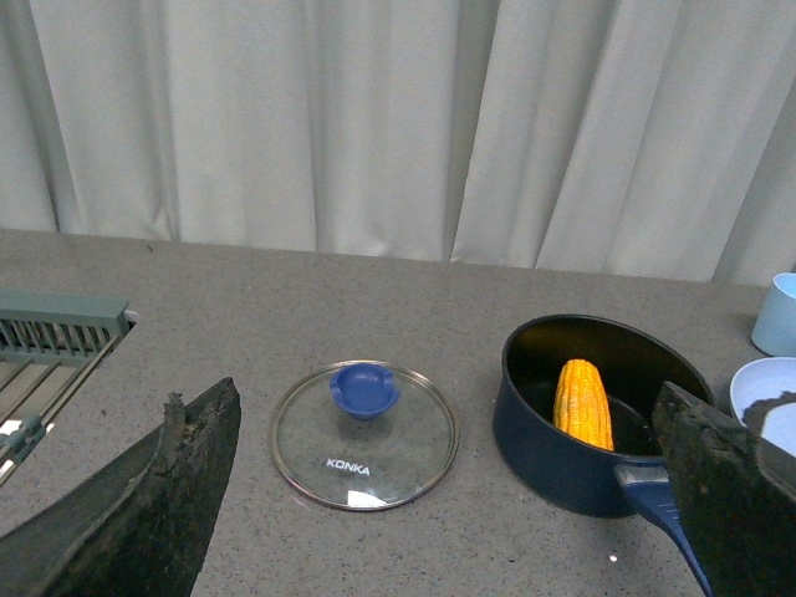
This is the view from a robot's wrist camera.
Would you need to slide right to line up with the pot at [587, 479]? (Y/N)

Y

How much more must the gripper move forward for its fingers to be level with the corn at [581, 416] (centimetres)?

about 23.0 centimetres

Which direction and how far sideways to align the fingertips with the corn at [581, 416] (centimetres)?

14.3 centimetres to the right

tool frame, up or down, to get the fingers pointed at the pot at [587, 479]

down

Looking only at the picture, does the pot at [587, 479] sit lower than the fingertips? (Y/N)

Y

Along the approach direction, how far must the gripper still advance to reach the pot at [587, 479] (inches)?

about 6.9 inches

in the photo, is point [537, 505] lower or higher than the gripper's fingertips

lower

